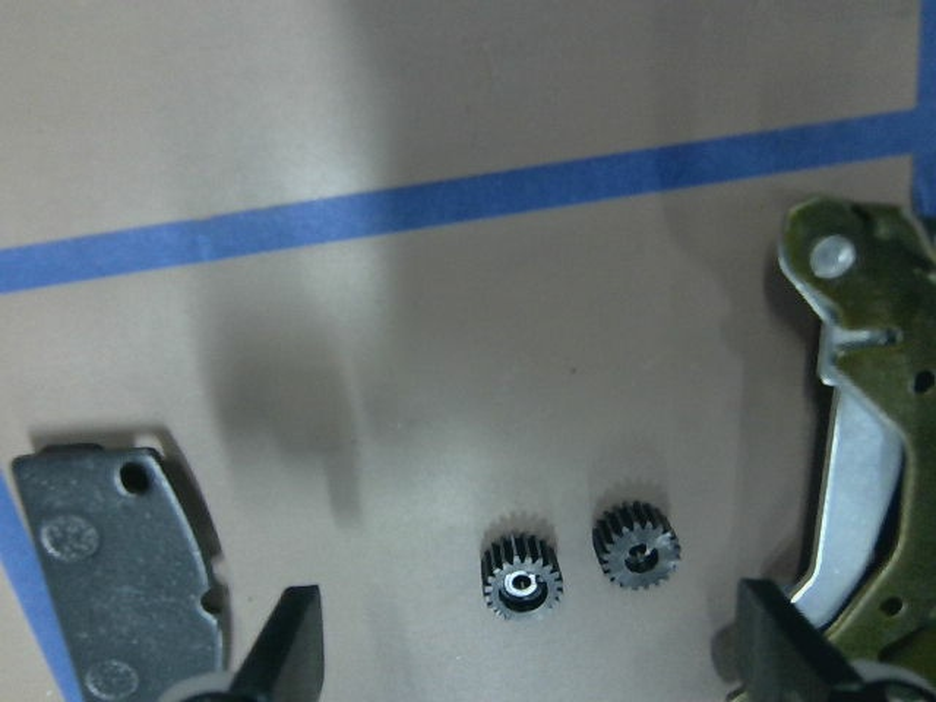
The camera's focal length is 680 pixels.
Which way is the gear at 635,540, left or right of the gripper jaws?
Right!
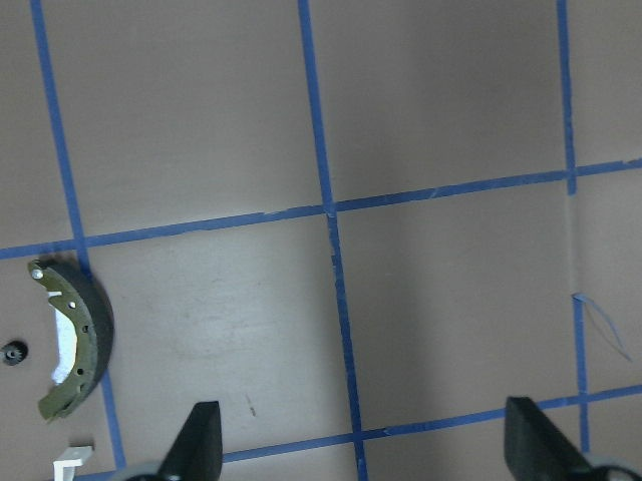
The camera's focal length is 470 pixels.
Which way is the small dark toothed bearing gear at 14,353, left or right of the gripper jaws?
Left!
